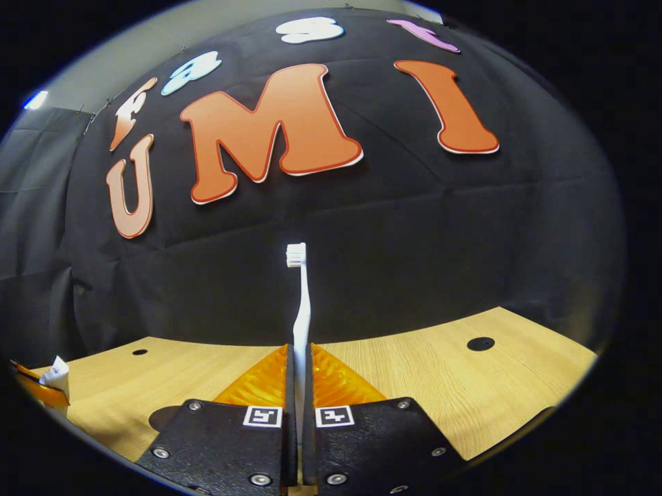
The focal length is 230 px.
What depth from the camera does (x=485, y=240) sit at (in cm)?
36.7

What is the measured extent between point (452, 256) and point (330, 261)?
238 millimetres

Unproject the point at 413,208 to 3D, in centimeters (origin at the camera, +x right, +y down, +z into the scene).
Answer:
(14.8, -7.9, 37.1)

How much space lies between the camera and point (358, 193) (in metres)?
0.374

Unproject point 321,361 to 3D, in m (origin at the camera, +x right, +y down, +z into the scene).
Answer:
(-0.004, 0.078, 0.119)

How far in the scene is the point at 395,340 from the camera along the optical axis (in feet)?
1.375

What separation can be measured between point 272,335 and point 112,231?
64.7 cm

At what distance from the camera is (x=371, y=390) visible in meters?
0.086

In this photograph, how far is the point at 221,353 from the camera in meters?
0.440

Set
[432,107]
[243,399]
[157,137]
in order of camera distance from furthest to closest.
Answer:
[157,137], [432,107], [243,399]

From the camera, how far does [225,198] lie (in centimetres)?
39.7

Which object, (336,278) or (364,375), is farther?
(336,278)

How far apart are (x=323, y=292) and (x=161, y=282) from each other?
0.446 meters

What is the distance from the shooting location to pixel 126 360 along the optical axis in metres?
0.326

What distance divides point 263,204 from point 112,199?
57.0cm

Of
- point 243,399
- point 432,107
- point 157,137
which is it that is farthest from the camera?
point 157,137

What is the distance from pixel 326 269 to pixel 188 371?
1.307ft

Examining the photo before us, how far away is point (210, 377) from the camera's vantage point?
323 mm

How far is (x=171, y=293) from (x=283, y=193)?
0.433 m

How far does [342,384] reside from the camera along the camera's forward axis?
0.092 metres

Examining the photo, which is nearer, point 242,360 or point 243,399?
point 243,399

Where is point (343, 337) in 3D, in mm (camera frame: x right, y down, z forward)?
(32, 221, 452)

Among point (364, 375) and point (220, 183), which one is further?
point (220, 183)
